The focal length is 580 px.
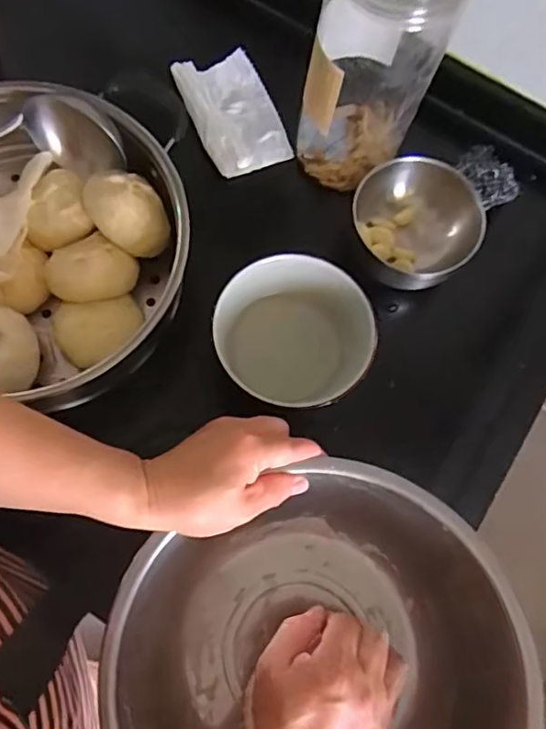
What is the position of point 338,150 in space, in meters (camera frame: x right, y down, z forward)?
(0.059, -0.201, 0.559)

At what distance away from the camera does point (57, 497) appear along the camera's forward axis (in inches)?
13.06

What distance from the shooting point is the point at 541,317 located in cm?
55.5

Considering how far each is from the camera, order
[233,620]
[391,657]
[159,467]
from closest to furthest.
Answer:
[159,467], [391,657], [233,620]

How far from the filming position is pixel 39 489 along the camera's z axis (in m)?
0.33

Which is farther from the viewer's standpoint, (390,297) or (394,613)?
(390,297)

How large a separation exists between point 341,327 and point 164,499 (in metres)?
0.21

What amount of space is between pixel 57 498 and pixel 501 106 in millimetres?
526

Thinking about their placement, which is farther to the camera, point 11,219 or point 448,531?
point 11,219

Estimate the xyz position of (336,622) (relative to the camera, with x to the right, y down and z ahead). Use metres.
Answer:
(0.041, 0.175, 0.387)

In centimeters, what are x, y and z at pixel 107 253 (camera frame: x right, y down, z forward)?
(-13.9, -9.1, 47.3)

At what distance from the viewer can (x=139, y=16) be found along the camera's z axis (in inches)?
28.83

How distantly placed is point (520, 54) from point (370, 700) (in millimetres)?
527

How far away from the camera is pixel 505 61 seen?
0.53m

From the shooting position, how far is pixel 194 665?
1.412 feet

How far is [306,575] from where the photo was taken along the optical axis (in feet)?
1.52

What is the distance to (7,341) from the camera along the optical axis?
1.454 ft

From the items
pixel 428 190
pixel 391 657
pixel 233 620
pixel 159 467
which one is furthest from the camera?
pixel 428 190

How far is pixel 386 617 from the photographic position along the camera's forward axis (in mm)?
454

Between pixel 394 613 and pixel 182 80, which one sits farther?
pixel 182 80

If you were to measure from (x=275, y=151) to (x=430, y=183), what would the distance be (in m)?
0.15

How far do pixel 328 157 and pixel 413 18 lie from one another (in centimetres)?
16.2

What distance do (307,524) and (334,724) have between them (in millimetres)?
143
